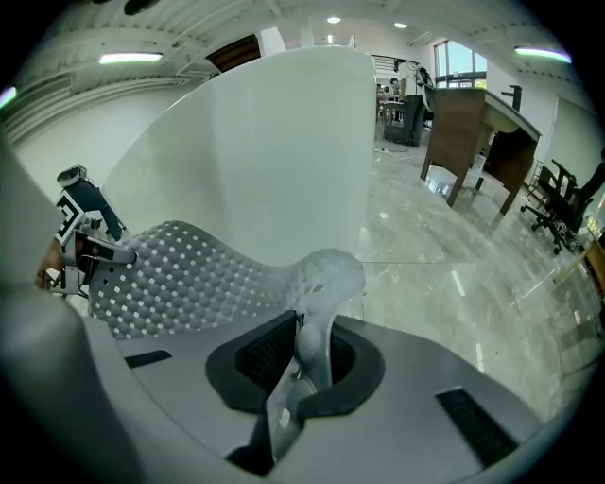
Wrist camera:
Could you estimate how far pixel <317, 211> is from the camera?
Answer: 305 mm
Could you estimate how far pixel <363, 112> is from the camera?
Answer: 167 mm
Could you estimate how far pixel <196, 143> is from the camera?
Answer: 215 mm
Could you estimate how far pixel <219, 136> is from the camera?
Answer: 206 mm
Could you estimate how far pixel <419, 220> is from the camera?
Answer: 611 mm
Could you estimate how far pixel <263, 184> is from the camera?
Answer: 275 mm
Along the viewing direction, how far away is pixel <433, 227>?
Answer: 564 mm
